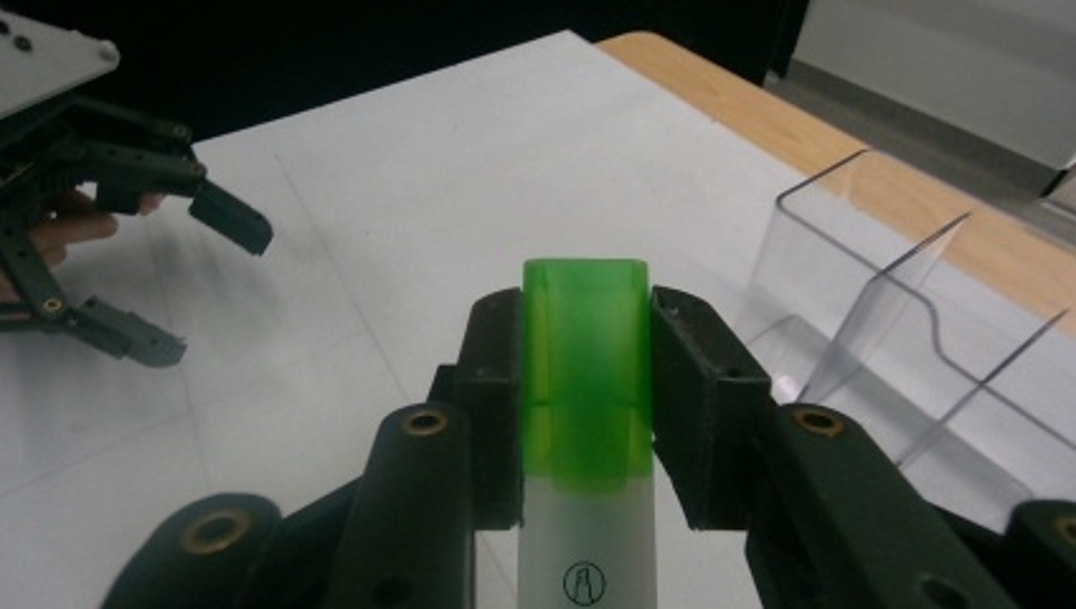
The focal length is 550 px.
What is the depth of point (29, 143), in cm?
21.6
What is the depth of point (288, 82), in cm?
77.5
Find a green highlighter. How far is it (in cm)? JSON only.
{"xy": [587, 458], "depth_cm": 8.4}
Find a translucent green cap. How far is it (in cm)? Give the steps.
Location: (584, 295)
Opposite edges: (587, 260), (587, 491)
Apparent span = 491 - 260 = 231 px
Actual span ~ 3.7 cm
Depth = focal length * actual span / apparent span = 550 * 3.7 / 231 = 8.8 cm
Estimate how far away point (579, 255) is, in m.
0.328
